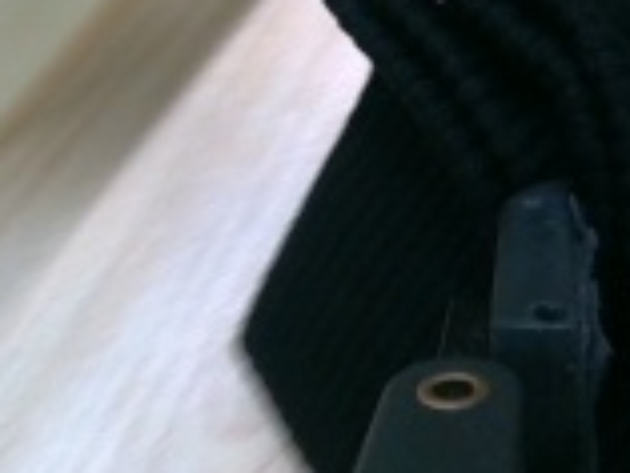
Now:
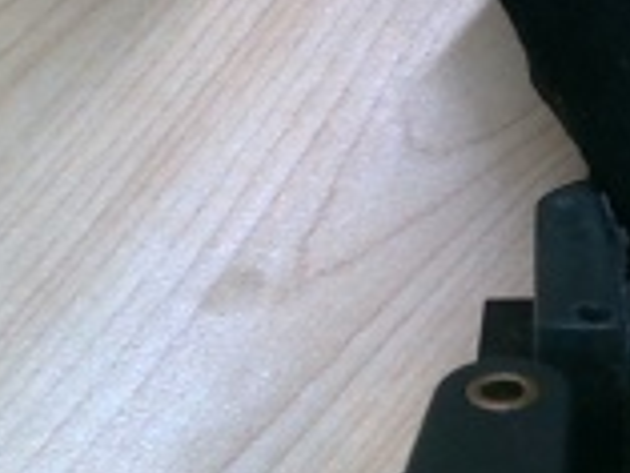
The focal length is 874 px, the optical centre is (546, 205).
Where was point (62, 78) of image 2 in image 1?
out of view
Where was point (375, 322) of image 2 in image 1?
out of view
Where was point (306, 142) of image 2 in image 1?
[120, 438]
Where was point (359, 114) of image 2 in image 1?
[167, 406]
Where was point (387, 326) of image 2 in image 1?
out of view
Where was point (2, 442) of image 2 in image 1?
out of view
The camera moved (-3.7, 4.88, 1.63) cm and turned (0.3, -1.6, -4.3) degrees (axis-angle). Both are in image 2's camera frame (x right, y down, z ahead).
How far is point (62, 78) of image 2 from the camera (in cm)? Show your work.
In image 1: out of view, so can't triangulate
Depth ~ 14.3 cm
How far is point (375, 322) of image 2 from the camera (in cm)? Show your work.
In image 1: out of view, so can't triangulate
Depth ~ 14.2 cm
